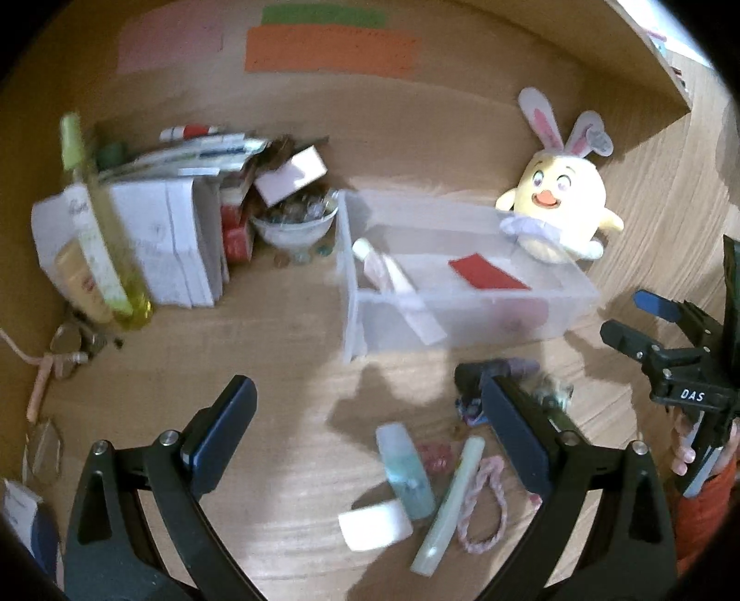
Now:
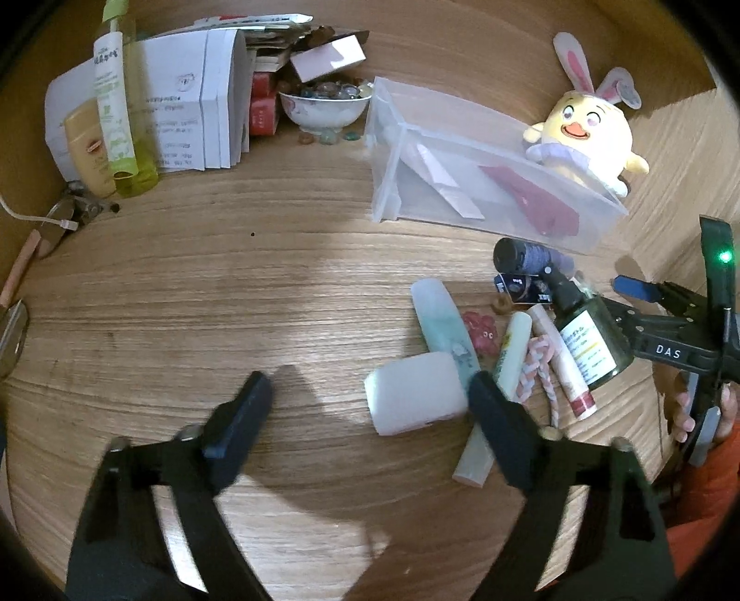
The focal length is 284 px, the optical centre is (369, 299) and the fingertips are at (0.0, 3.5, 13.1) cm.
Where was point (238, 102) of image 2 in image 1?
[211, 242]
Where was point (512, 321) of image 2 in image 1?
[465, 447]
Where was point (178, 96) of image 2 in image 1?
[155, 244]
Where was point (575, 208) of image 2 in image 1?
[544, 297]
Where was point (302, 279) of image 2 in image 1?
[287, 428]
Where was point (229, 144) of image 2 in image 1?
[209, 286]
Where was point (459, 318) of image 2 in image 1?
[417, 455]
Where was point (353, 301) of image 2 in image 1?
[330, 446]
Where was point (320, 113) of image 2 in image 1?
[289, 237]
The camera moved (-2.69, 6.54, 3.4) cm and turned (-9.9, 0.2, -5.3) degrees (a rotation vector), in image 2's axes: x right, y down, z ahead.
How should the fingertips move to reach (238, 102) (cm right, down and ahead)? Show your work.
Match in image 1: (211, 242)
Lens distortion: too large to triangulate
Depth by eye ≈ 18.3 cm
Right of the camera ≈ -11.3 cm
Down from the camera ≈ -17.0 cm
Offset = (right, down, depth) - fingertips = (-11.3, -17.0, 18.3) - (0.0, 3.5, 13.1) = (-11.3, -20.5, 5.2) cm
Would closing now pinch that exact spot? no
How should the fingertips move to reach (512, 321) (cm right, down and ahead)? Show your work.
Match in image 1: (465, 447)
Lens distortion: too large to triangulate
Depth by eye ≈ 15.6 cm
Right of the camera ≈ 8.6 cm
Down from the camera ≈ 1.4 cm
Offset = (right, down, depth) - fingertips = (8.6, 1.4, 15.6) - (0.0, 3.5, 13.1) = (8.6, -2.1, 2.5) cm
Would closing now pinch that exact spot? no
